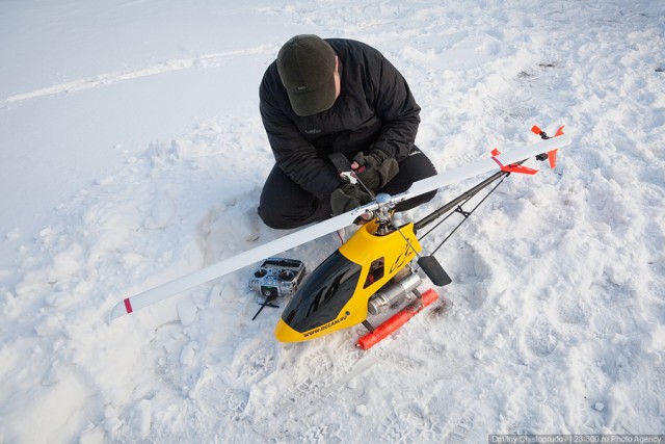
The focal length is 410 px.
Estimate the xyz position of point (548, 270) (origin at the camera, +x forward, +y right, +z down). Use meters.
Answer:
(2.75, 1.45, 0.33)

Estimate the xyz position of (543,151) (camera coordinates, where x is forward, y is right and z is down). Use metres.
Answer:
(2.49, 1.29, -0.43)

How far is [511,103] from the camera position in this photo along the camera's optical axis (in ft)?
15.3

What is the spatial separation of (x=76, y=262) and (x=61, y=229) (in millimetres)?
464

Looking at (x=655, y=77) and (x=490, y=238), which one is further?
(x=655, y=77)

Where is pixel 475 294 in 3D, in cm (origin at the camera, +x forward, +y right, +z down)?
(274, 96, 49)

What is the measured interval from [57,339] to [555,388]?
9.85 feet

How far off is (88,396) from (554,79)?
5.63 m

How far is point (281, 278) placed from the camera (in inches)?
114

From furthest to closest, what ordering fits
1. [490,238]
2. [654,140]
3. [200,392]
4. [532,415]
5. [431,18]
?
1. [431,18]
2. [654,140]
3. [490,238]
4. [200,392]
5. [532,415]

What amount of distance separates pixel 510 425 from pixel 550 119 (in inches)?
131

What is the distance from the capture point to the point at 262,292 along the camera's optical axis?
9.48ft

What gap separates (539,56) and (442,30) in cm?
169

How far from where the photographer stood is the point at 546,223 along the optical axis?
3.13 metres

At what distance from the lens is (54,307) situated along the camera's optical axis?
2826 millimetres

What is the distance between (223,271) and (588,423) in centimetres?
193

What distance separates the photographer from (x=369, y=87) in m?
2.90

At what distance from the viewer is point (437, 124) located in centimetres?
438

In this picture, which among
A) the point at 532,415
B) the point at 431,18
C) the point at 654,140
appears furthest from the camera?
the point at 431,18

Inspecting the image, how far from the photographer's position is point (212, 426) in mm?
2322

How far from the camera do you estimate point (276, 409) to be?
236cm

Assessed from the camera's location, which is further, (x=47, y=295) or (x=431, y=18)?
(x=431, y=18)

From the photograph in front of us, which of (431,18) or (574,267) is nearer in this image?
(574,267)
